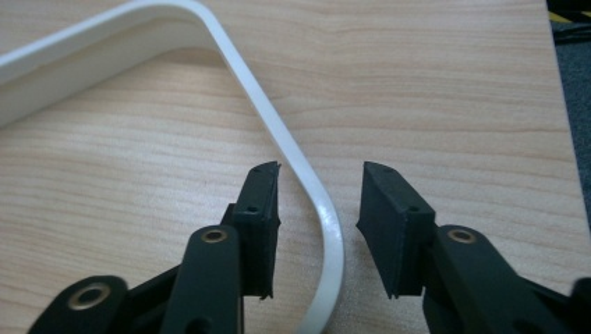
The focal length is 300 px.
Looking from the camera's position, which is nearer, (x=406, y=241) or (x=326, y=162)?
(x=406, y=241)

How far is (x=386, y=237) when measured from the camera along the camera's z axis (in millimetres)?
79

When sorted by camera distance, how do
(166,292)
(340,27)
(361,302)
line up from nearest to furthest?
(166,292) < (361,302) < (340,27)

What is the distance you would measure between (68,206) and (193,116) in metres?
0.072

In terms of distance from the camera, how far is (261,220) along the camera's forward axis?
72 mm

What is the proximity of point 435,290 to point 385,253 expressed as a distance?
0.015 meters

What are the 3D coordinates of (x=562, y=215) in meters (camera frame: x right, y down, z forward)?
(0.105, 0.019, 0.117)

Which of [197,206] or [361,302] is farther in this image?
[197,206]

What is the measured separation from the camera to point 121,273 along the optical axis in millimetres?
126

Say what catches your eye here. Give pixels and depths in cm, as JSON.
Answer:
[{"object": "white handle", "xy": [307, 181], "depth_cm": 10.5}]

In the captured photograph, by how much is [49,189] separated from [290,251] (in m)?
0.124

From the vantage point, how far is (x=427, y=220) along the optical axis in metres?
0.070

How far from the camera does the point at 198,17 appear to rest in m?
0.143

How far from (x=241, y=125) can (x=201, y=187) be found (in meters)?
0.036

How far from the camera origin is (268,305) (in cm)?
11.6

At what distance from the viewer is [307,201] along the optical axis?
131mm

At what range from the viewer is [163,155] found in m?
0.149

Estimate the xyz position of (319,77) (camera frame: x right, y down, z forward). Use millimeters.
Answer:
(13, -47, 158)
